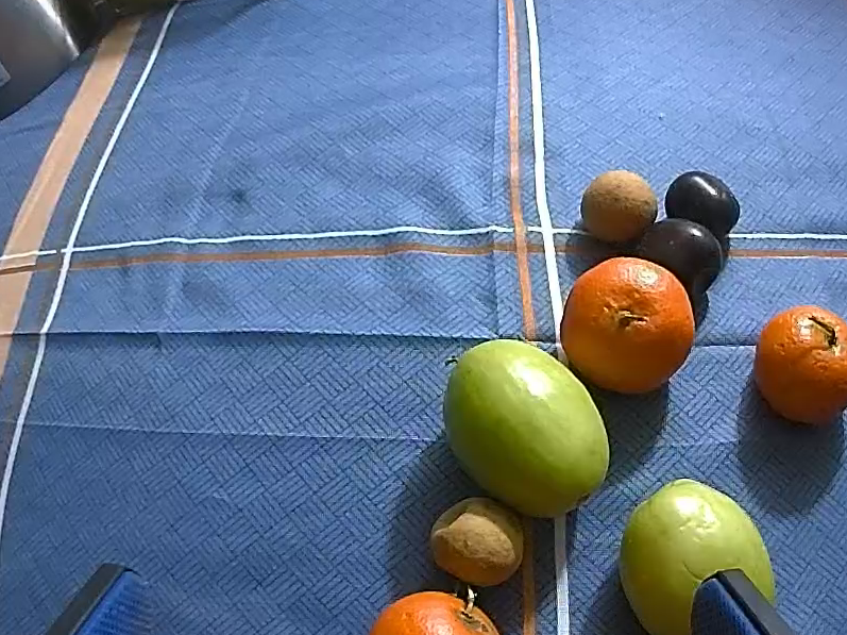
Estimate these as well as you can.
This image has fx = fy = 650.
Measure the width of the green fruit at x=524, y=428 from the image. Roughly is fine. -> 5 cm
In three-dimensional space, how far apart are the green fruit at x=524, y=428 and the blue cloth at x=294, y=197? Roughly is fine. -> 14 cm
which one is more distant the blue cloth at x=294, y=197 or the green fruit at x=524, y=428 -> the blue cloth
